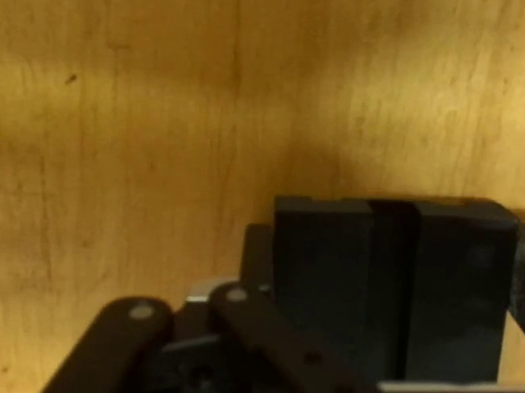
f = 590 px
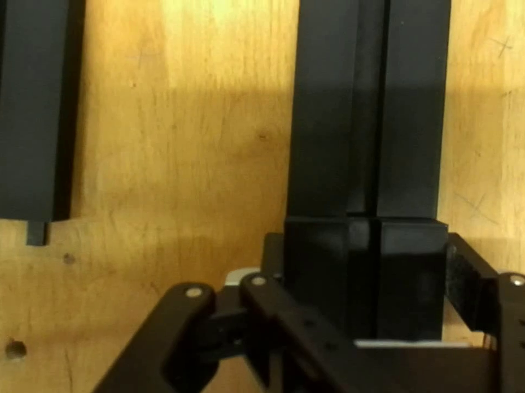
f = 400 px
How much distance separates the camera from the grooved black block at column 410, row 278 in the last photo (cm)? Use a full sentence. The grooved black block at column 410, row 278 in the last photo has a depth from the camera of 15 centimetres.
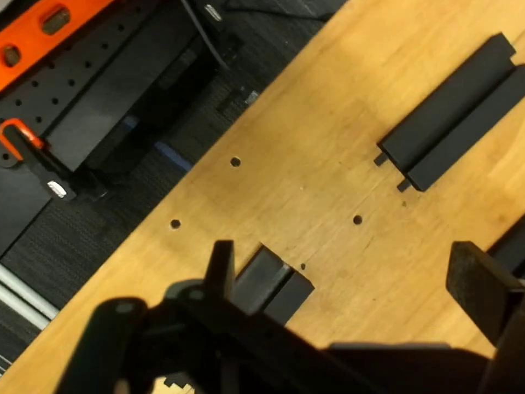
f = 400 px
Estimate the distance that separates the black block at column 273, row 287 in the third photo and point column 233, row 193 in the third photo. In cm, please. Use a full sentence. The real-world distance between the black block at column 273, row 287 in the third photo and point column 233, row 193 in the third photo is approximately 10 centimetres.
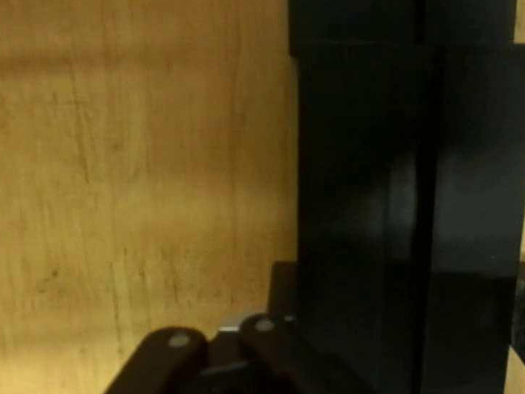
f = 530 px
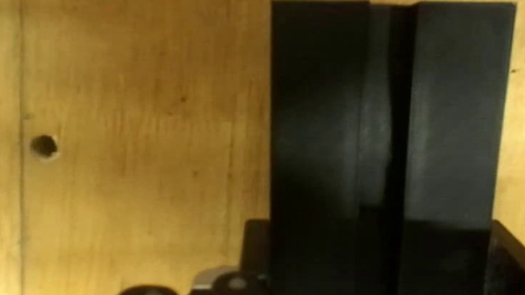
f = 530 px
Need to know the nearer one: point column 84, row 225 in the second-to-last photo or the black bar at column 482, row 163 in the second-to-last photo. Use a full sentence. Of point column 84, row 225 in the second-to-last photo and the black bar at column 482, row 163 in the second-to-last photo, the camera is closer to the black bar at column 482, row 163 in the second-to-last photo.
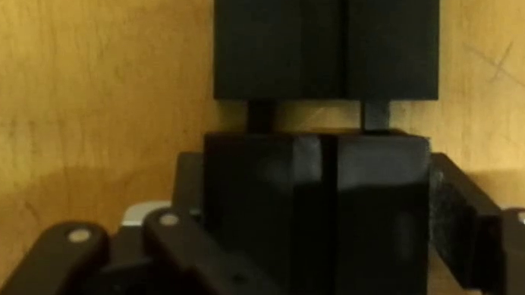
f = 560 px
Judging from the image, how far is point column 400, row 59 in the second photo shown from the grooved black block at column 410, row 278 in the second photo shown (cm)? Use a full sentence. The actual distance between point column 400, row 59 in the second photo shown and the grooved black block at column 410, row 278 in the second photo shown is close to 9 centimetres.
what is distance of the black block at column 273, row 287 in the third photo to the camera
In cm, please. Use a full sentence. Seen from the camera, the black block at column 273, row 287 in the third photo lies at a depth of 38 centimetres.
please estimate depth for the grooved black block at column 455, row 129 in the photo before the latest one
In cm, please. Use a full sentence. The camera is separated from the grooved black block at column 455, row 129 in the photo before the latest one by 15 centimetres.
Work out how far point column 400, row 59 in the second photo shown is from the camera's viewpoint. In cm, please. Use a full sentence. Point column 400, row 59 in the second photo shown appears at a camera distance of 16 centimetres.
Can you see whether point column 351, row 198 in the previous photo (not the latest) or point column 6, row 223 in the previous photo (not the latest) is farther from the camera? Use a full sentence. Given point column 351, row 198 in the previous photo (not the latest) and point column 6, row 223 in the previous photo (not the latest), the farther one from the lens is point column 6, row 223 in the previous photo (not the latest).
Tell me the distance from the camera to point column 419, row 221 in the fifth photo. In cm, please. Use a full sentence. Seen from the camera, point column 419, row 221 in the fifth photo lies at a depth of 15 centimetres.
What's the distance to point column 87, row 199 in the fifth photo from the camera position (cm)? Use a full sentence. The camera's distance to point column 87, row 199 in the fifth photo comes out to 21 centimetres.
